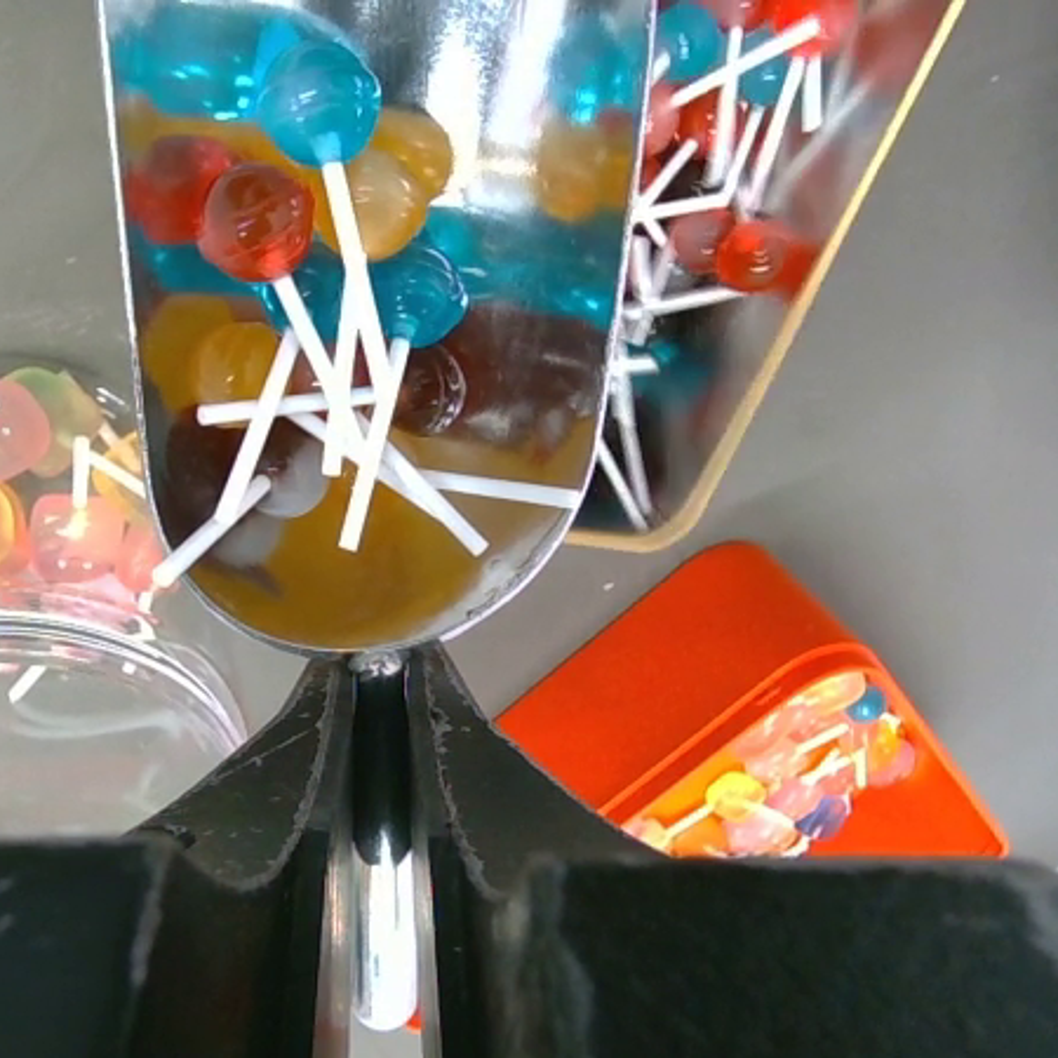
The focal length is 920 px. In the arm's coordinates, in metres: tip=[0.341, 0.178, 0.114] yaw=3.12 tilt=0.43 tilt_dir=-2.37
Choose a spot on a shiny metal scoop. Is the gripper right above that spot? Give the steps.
Shiny metal scoop: at (497, 69)
Going straight down, the gripper lands at: (265, 450)
Error right in the image ≈ 0.017 m
Error up in the image ≈ 0.089 m
Image right, in the arm's axes = (cos(yaw), sin(yaw)) = (cos(3.12), sin(3.12)) = (-1.000, 0.022)
Image up, in the arm's axes = (-sin(yaw), cos(yaw)) = (-0.022, -1.000)
Move = error right × image right + error up × image up = 0.017 × (-1.000, 0.022) + 0.089 × (-0.022, -1.000) = (-0.019, -0.089) m
Target = tip + move = (0.341, 0.178) + (-0.019, -0.089) = (0.322, 0.089) m
Length of the move = √((-0.019)² + (-0.089)²) = 0.091 m
Lined up (within 0.02 m)? 0.091 ≥ 0.02, so no
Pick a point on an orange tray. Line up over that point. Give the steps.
Orange tray: at (633, 722)
Going straight down, the gripper lands at: (265, 450)
Error right in the image ≈ 0.100 m
Error up in the image ≈ -0.089 m
Image right, in the arm's axes = (cos(yaw), sin(yaw)) = (cos(3.12), sin(3.12)) = (-1.000, 0.022)
Image up, in the arm's axes = (-sin(yaw), cos(yaw)) = (-0.022, -1.000)
Move = error right × image right + error up × image up = 0.100 × (-1.000, 0.022) + (-0.089) × (-0.022, -1.000) = (-0.098, 0.091) m
Target = tip + move = (0.341, 0.178) + (-0.098, 0.091) = (0.243, 0.269) m
Length of the move = √((-0.098)² + 0.091²) = 0.134 m
Lined up before moving (within 0.02 m)? 0.134 ≥ 0.02, so no
